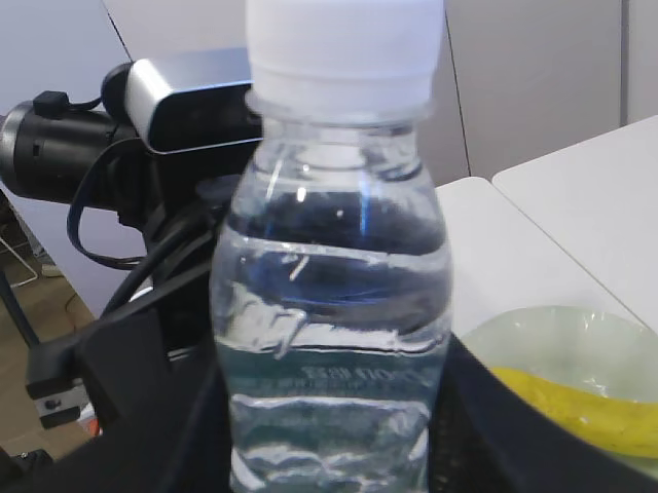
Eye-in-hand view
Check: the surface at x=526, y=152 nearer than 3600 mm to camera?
Yep
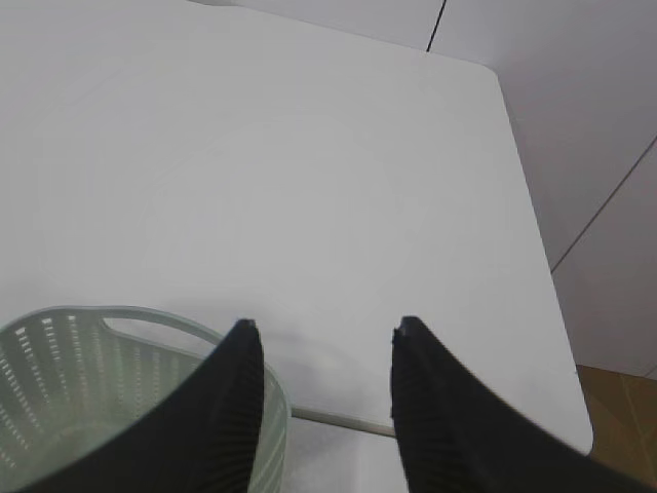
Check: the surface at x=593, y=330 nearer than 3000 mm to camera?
Yep
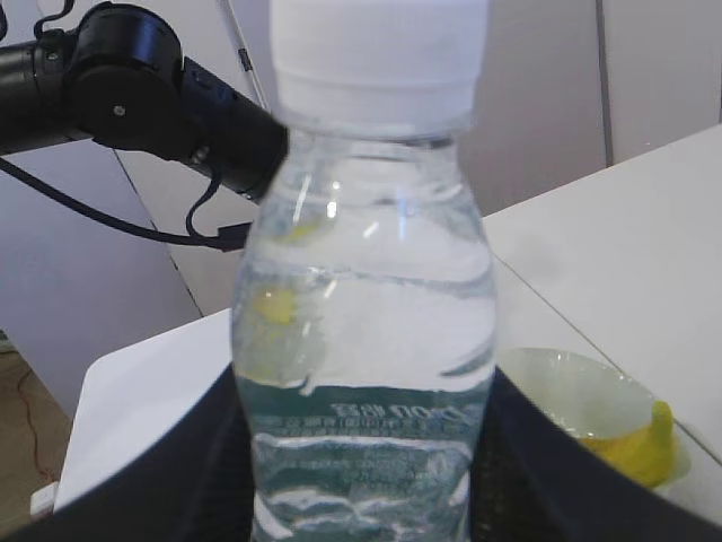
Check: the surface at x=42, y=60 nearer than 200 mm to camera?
Nope
